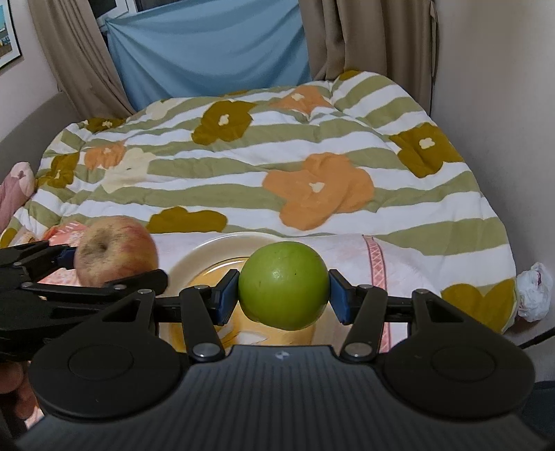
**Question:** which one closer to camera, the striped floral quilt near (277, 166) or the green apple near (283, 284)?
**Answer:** green apple

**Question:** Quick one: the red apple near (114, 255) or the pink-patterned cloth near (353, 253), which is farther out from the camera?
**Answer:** pink-patterned cloth

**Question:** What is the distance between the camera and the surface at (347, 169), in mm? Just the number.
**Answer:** 646

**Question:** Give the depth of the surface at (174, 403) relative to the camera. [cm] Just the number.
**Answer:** 3.7

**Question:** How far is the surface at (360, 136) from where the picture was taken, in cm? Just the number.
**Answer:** 69.5

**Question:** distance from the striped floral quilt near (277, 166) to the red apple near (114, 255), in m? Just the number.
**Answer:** 0.602

